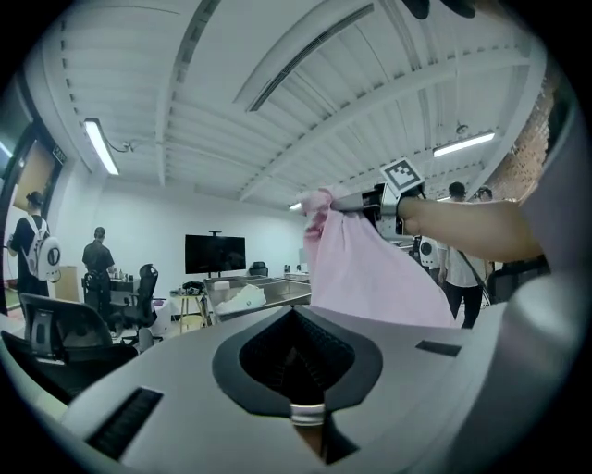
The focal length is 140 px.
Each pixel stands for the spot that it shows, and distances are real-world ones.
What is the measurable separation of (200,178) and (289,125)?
7.109ft

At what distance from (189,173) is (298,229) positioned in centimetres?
355.2

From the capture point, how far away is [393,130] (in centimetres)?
155.9

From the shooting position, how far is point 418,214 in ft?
0.642

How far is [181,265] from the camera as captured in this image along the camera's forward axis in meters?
2.332

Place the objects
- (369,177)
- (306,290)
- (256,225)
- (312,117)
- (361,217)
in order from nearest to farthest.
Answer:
(361,217) → (306,290) → (312,117) → (369,177) → (256,225)

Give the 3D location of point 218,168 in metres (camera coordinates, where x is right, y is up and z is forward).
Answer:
(-1.413, 1.265, 2.348)

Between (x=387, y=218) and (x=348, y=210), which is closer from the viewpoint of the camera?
(x=387, y=218)

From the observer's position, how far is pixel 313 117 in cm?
148.2

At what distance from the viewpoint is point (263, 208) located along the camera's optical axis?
13.018 ft

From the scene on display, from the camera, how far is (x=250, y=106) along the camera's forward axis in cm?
100.4

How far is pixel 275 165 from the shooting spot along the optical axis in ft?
7.439

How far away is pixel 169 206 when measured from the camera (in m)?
2.301

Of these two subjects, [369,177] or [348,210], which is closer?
[348,210]

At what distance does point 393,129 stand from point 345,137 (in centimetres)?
77.9

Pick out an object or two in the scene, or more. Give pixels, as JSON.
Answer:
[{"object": "garment", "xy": [360, 278]}]

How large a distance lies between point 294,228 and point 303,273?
1673mm

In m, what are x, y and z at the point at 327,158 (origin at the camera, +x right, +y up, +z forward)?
(0.651, 1.392, 2.355)
